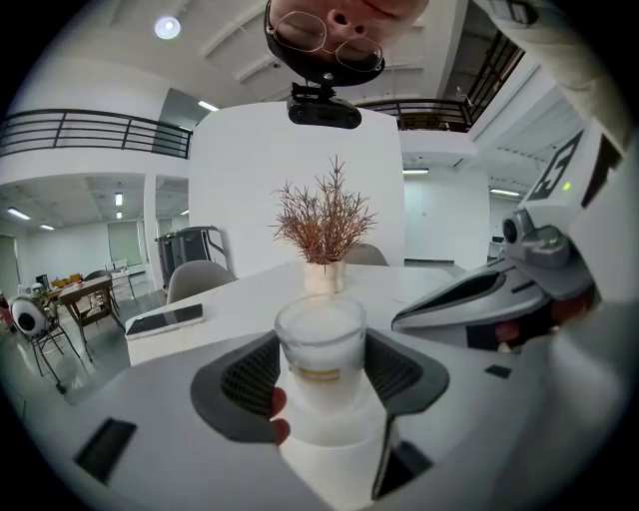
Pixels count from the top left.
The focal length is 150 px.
The camera is separated from the pale pot at column 323, row 277 by 0.3 m.
The z-distance from the camera to the surface at column 430, row 162 is 2.7 m.
The surface at column 382, row 299 sits 0.3 m from the camera.
From the lens, the surface at column 381, row 232 is about 1.3 m away.
When the surface at column 223, row 220 and the surface at column 440, row 233 are compared by camera distance, the farther is the surface at column 440, row 233.
Of the two, the surface at column 249, row 183 and the surface at column 361, row 193, the farther is the surface at column 249, row 183.
